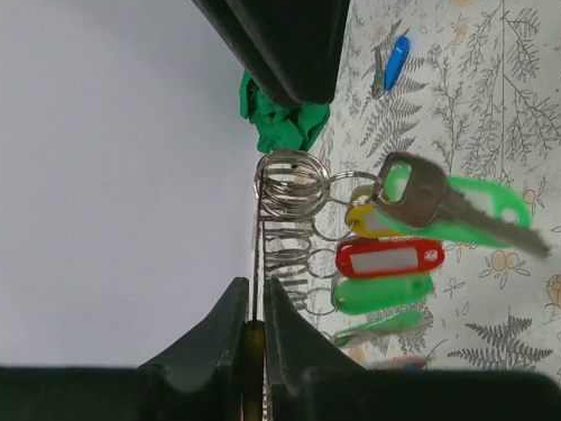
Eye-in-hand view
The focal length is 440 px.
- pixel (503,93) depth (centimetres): 28.8
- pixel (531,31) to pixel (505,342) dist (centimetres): 19.0
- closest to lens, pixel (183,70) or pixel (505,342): pixel (505,342)
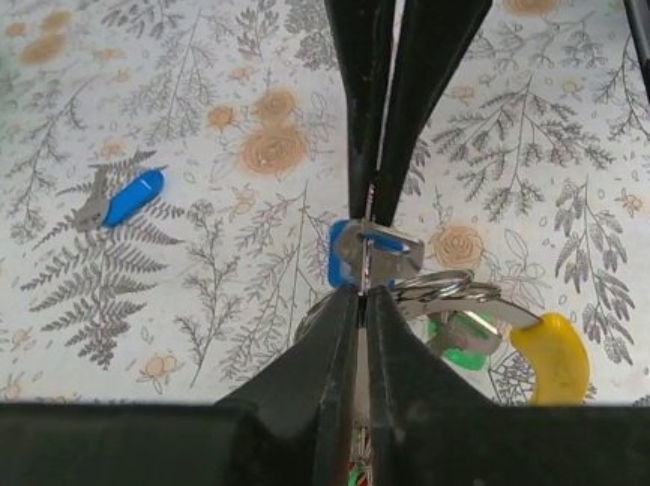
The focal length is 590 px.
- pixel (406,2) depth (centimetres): 11.9
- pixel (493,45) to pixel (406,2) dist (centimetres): 30.3
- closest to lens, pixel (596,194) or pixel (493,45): pixel (596,194)
